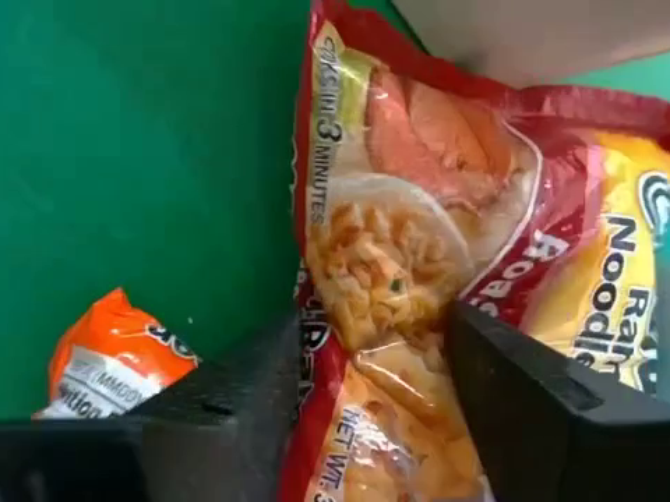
Estimate depth: the spot at pixel (x=369, y=434).
[1] 9.4 cm [2] 4.9 cm
Answer: [1]
How far is the spot at pixel (x=610, y=71) located from the spot at pixel (x=593, y=152)?
[1] 23.2 cm [2] 3.3 cm [3] 12.2 cm [4] 6.4 cm
Answer: [4]
How much distance separates the camera from the spot at pixel (x=543, y=451)?
[1] 28.1 cm [2] 57.7 cm [3] 13.7 cm [4] 6.7 cm
Answer: [4]
Now determine: the spot at pixel (x=538, y=435) or the spot at pixel (x=457, y=360), which is farther from the camera?
[1] the spot at pixel (x=538, y=435) [2] the spot at pixel (x=457, y=360)
Answer: [2]
Which is farther away in this picture, the spot at pixel (x=610, y=71) or the spot at pixel (x=593, y=152)?
[1] the spot at pixel (x=593, y=152) [2] the spot at pixel (x=610, y=71)
Answer: [2]
If I'm looking through this camera, how far away is the spot at pixel (x=507, y=110)?
[1] 10.6 cm [2] 4.9 cm [3] 7.2 cm
Answer: [1]
How far do you reckon the spot at pixel (x=507, y=110) is from the spot at pixel (x=543, y=451)?
[1] 7.4 cm [2] 21.0 cm [3] 12.5 cm [4] 4.4 cm
Answer: [1]
